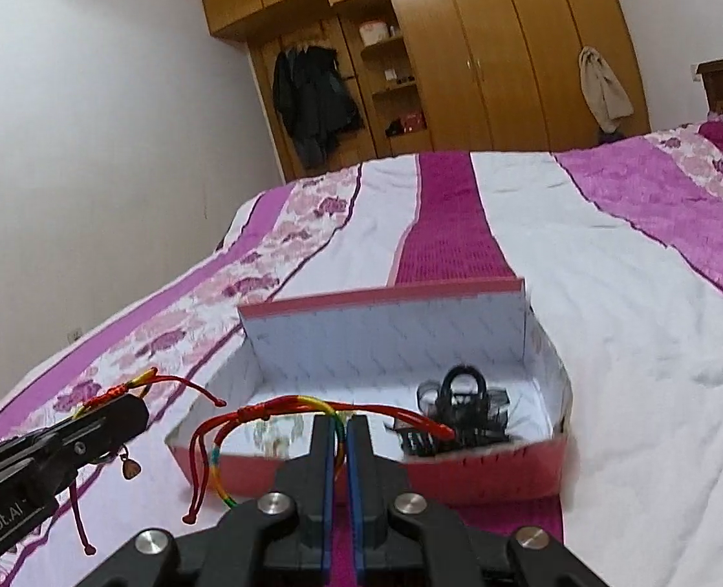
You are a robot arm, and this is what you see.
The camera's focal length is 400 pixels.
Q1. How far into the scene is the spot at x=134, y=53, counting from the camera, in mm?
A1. 1823 millimetres

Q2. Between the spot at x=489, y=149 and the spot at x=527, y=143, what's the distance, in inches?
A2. 10.6 inches

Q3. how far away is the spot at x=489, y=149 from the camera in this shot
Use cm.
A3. 244.0 centimetres

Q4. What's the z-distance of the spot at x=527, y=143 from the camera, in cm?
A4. 234.0 centimetres

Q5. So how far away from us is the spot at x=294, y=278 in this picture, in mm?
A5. 711 millimetres

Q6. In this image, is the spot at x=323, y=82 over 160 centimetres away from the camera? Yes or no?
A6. yes

